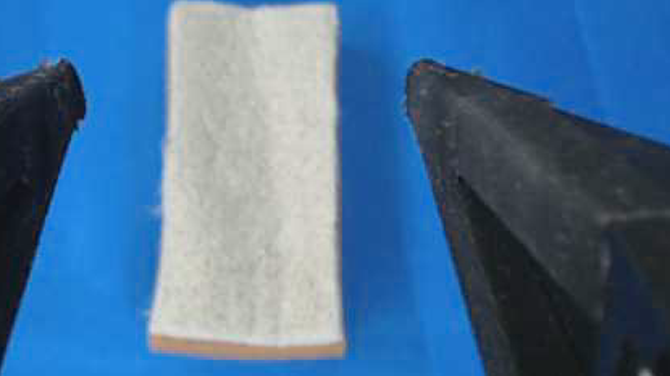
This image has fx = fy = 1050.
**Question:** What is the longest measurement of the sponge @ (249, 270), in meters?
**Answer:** Around 0.111m

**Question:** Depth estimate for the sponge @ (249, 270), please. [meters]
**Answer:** Around 0.311m

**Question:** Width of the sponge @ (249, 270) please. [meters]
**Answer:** Around 0.054m

